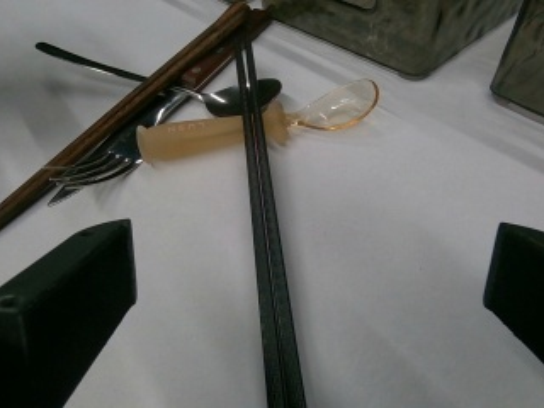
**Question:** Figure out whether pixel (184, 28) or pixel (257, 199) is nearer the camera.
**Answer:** pixel (257, 199)

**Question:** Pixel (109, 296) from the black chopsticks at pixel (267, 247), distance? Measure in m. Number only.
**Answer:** 0.085

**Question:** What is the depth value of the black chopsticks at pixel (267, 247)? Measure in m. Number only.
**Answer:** 0.156

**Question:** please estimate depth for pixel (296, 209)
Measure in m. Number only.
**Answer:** 0.170

